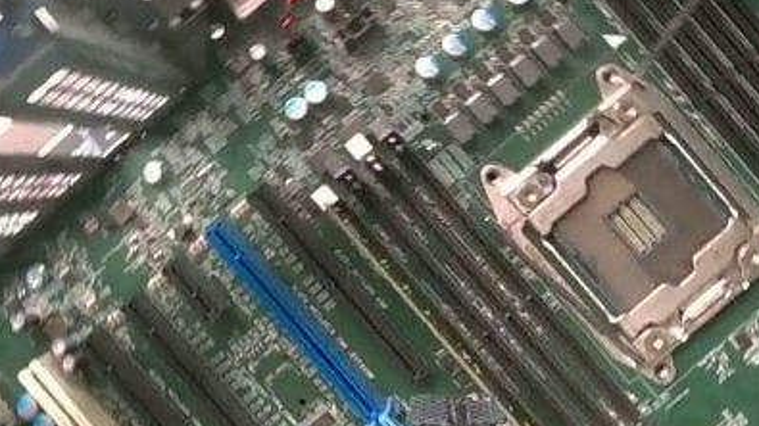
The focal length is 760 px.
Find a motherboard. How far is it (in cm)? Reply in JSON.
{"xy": [531, 162], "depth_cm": 27.6}
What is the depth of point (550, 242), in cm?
27.3
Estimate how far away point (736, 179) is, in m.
0.275
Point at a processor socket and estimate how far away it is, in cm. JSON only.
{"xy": [629, 212], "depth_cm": 27.6}
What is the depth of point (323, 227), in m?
0.277
